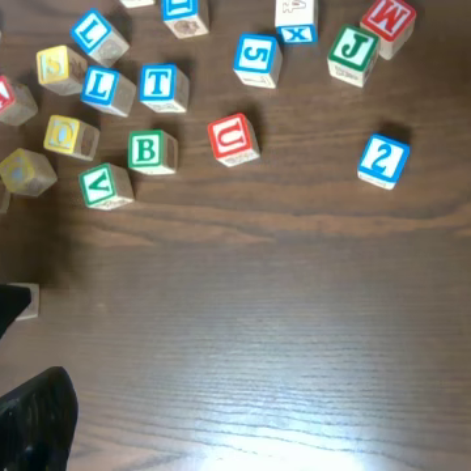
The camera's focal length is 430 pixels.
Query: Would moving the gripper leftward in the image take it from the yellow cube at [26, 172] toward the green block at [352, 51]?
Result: no
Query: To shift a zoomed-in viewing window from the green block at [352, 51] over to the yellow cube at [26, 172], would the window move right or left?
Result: left
